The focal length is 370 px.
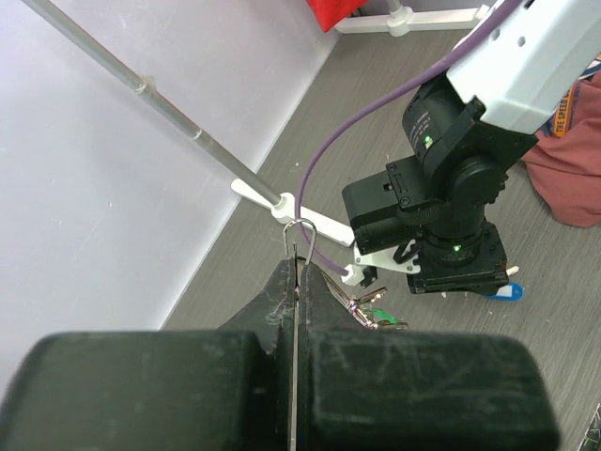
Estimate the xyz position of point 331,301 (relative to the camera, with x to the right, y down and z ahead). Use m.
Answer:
(0.009, 0.020, 0.100)

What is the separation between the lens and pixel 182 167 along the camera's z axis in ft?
2.534

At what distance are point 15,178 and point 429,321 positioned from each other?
0.679 m

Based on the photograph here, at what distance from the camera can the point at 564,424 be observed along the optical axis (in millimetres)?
382

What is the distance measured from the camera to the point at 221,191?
0.848 m

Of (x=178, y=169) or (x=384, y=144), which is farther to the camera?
(x=178, y=169)

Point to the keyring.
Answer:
(299, 230)

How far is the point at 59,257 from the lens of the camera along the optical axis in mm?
667

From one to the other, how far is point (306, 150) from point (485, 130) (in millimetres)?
594

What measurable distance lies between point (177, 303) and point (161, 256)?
0.387ft

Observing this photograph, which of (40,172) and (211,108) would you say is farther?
(211,108)

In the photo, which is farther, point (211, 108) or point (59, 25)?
point (211, 108)

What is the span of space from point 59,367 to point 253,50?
2.819 feet

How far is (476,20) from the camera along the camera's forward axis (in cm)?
65.8

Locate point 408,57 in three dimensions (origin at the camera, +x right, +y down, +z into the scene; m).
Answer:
(0.219, -0.343, 0.739)

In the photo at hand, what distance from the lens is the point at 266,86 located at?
0.842 meters

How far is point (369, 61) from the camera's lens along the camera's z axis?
2.636 feet

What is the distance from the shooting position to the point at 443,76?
0.816ft
